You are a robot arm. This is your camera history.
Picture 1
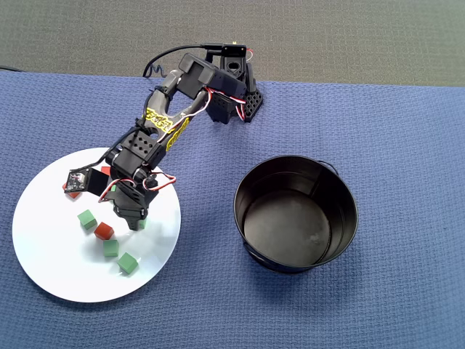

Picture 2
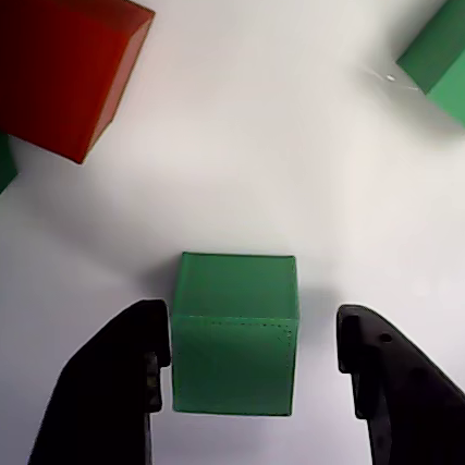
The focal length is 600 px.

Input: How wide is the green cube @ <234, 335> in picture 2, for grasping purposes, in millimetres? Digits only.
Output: 21
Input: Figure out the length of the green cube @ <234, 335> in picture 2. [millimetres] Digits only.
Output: 29
